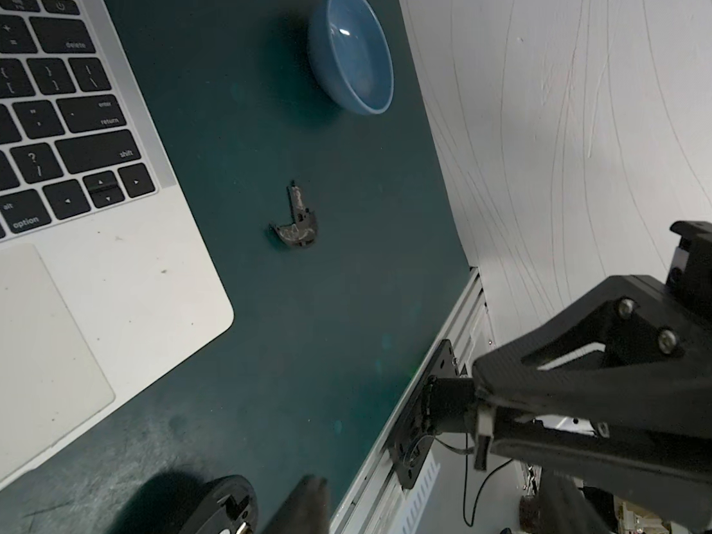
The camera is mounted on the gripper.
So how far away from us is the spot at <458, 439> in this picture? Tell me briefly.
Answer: The spot at <458, 439> sits about 62.6 centimeters away.
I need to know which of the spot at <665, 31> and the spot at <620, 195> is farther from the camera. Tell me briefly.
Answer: The spot at <620, 195> is the more distant one.
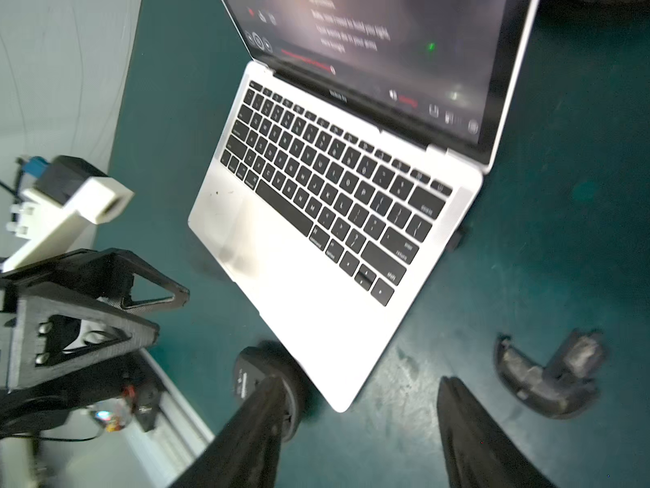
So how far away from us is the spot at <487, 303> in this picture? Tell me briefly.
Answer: The spot at <487, 303> sits about 18.2 centimeters away.
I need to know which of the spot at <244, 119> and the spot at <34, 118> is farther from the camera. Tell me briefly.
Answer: The spot at <34, 118> is the more distant one.
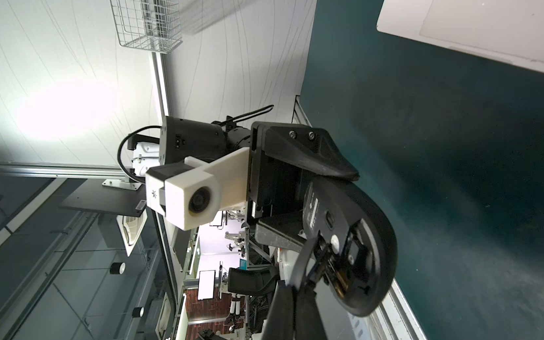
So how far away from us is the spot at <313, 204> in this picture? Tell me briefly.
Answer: The spot at <313, 204> sits about 15.7 centimeters away.
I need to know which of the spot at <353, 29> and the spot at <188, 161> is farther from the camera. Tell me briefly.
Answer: The spot at <353, 29> is the more distant one.
